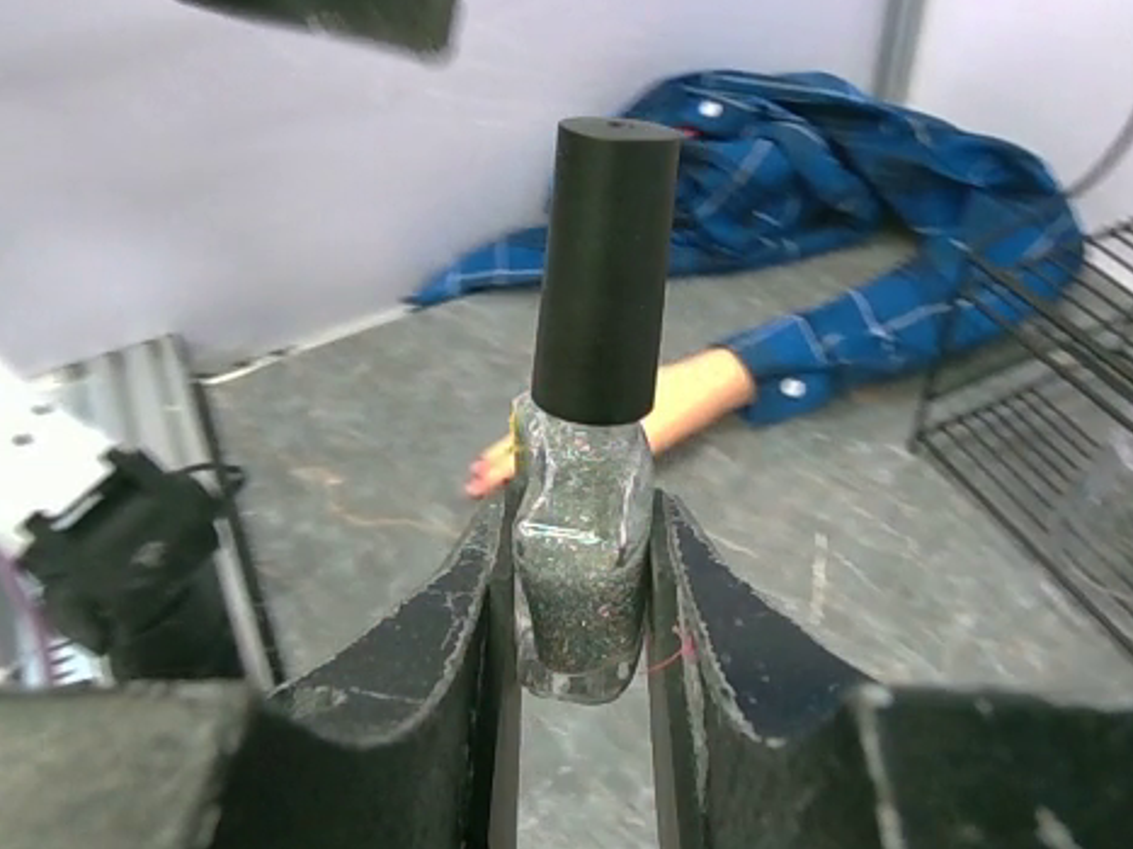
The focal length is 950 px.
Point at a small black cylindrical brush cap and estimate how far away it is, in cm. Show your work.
Position in the image: (615, 178)
Edge pixels: (546, 265), (667, 278)
Size in pixels = sqrt((667 - 546)**2 + (278 - 265)**2) = 122 px
Actual size ~ 1.5 cm
Depth = focal length * actual size / size in pixels = 950 * 1.5 / 122 = 11.7 cm
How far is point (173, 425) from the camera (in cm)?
70.5
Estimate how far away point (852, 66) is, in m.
0.944
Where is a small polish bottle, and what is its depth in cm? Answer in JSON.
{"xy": [583, 449], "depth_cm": 11.9}
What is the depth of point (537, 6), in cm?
75.5
